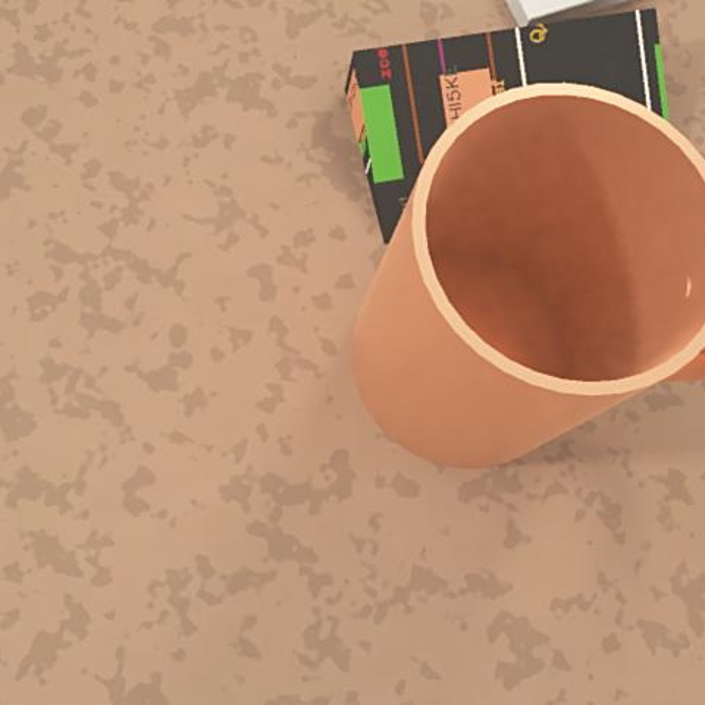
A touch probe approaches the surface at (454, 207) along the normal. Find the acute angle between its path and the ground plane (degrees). 0
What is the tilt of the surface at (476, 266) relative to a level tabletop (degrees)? 0
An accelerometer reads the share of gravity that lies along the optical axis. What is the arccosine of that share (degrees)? 17
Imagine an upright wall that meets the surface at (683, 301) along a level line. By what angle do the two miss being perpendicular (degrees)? 90
